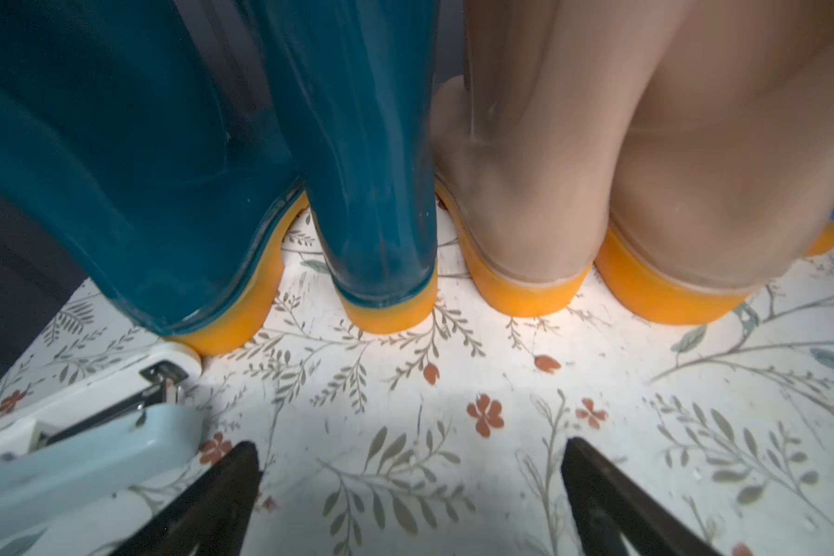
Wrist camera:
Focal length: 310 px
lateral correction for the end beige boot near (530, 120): right
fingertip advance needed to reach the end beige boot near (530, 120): 5 cm
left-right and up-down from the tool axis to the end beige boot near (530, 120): right by 4 cm; up by 8 cm
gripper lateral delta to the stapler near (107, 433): left by 12 cm
